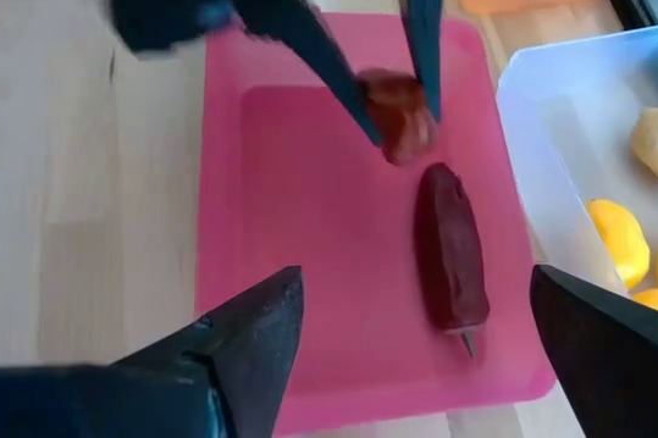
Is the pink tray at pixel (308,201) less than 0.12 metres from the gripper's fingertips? nope
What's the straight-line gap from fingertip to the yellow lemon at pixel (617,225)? approx 8.8 inches
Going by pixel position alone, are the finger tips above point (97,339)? yep
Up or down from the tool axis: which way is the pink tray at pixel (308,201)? down
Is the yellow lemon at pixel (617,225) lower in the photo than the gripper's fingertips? nope
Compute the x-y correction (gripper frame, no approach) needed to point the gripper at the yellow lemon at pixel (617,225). right 6.0 inches, down 1.8 inches
